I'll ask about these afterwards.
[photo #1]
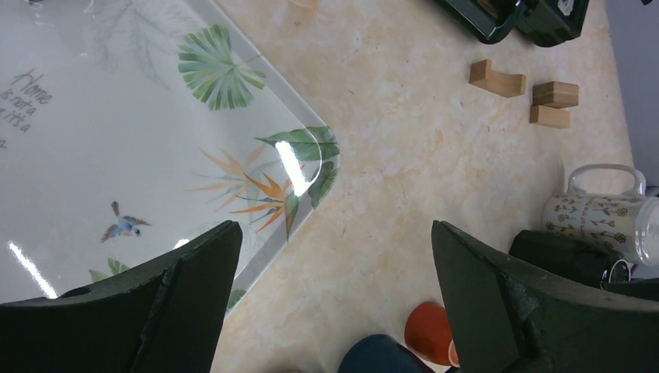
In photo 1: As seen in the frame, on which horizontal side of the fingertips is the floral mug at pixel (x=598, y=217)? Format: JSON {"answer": "right"}
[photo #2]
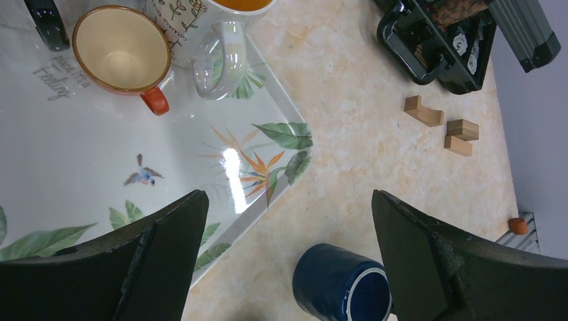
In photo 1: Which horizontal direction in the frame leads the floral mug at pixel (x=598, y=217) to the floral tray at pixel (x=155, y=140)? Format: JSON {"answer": "left"}
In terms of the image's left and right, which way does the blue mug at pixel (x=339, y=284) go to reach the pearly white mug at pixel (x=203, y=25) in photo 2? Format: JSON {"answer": "left"}
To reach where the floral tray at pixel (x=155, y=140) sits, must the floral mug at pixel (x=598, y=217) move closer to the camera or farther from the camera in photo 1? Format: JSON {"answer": "closer"}
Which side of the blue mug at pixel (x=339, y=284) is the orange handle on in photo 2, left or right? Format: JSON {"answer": "left"}
